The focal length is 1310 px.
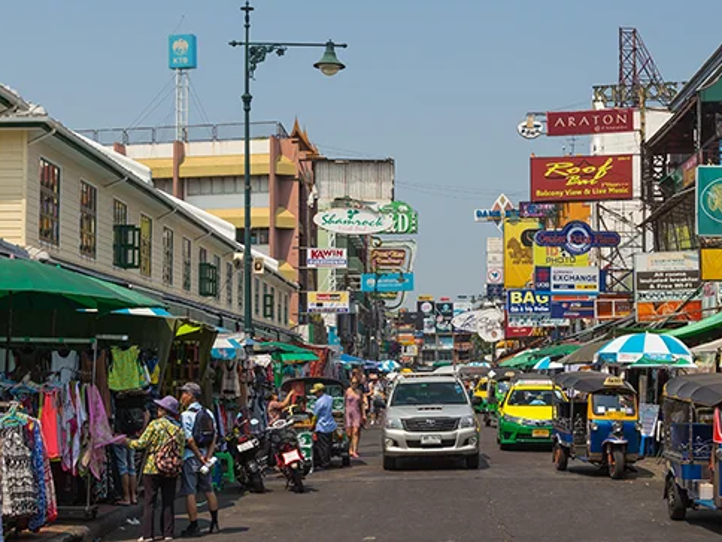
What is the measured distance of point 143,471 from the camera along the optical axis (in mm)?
15535

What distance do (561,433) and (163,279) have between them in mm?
15785

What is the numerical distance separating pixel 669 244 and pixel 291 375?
14261mm

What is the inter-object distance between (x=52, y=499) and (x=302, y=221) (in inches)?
2300

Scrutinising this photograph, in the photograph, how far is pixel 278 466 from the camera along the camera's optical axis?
2269 cm

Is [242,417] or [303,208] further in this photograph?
[303,208]

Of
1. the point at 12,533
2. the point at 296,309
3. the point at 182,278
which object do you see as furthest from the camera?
the point at 296,309

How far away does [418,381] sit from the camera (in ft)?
92.5

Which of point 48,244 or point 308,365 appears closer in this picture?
point 48,244

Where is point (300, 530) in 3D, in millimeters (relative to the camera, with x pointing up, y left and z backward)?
(-3220, 744, -16323)

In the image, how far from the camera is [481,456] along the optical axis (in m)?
31.5

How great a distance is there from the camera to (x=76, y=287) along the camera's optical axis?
15.9m

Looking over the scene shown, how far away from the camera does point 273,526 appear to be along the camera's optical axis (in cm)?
1699

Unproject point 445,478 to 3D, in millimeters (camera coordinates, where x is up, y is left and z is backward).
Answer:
(-3826, -1558, -24106)

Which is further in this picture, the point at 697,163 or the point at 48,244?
the point at 697,163

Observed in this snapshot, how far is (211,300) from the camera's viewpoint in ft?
151

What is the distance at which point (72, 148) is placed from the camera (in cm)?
2809

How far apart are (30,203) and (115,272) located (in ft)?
21.0

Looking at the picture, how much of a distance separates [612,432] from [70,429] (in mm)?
11857

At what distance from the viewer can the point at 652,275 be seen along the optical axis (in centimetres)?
3700

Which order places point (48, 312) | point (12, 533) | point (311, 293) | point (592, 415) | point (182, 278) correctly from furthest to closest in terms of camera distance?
1. point (311, 293)
2. point (182, 278)
3. point (592, 415)
4. point (48, 312)
5. point (12, 533)

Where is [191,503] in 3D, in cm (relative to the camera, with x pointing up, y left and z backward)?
(-286, 207, -1624)

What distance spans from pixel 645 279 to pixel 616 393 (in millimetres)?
12469
